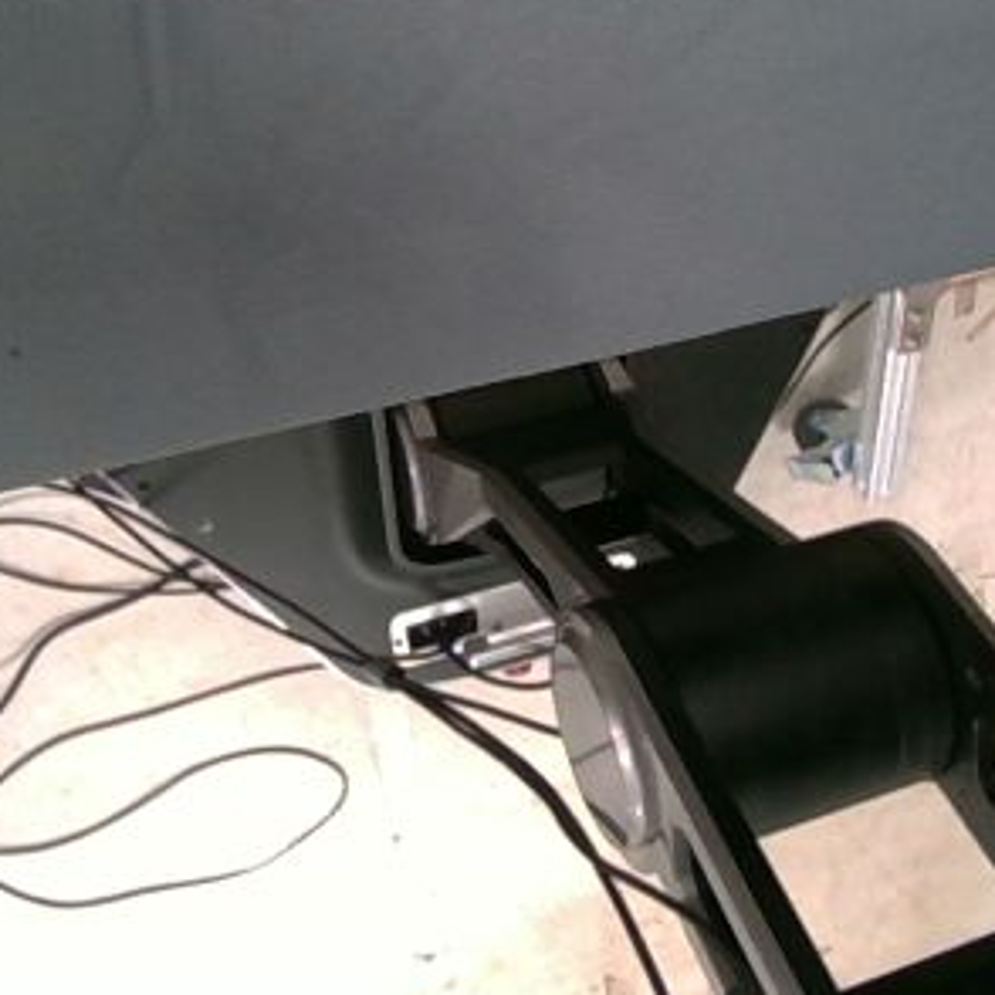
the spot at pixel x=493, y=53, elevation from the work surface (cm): 0.0
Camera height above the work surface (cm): 23.3
